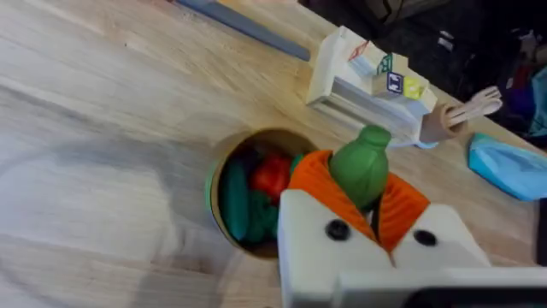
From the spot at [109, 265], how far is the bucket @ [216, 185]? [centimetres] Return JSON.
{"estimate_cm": 16}
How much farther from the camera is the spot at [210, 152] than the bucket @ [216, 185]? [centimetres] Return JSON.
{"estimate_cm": 10}
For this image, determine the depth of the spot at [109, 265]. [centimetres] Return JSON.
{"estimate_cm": 34}
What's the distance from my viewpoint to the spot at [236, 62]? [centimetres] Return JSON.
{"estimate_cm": 42}
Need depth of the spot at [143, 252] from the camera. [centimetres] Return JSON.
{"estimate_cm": 35}
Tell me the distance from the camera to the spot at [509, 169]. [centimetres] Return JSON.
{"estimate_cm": 59}
